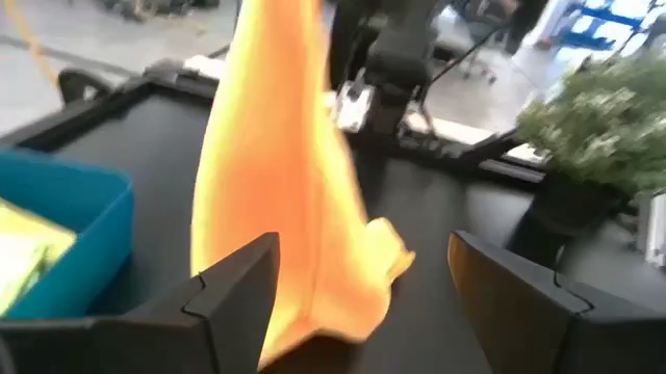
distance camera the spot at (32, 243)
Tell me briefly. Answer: Around 21.4 cm.
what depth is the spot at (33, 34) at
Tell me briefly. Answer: 264.8 cm.
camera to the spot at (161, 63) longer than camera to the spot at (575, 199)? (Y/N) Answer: Y
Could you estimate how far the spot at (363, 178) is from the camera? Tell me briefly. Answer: Looks like 43.1 cm.
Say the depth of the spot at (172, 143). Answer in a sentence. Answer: The spot at (172, 143) sits about 41.1 cm away.
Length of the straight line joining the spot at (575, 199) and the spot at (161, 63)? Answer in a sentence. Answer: I get 62.3 cm.
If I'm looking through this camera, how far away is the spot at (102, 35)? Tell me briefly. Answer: 292.9 cm, roughly.
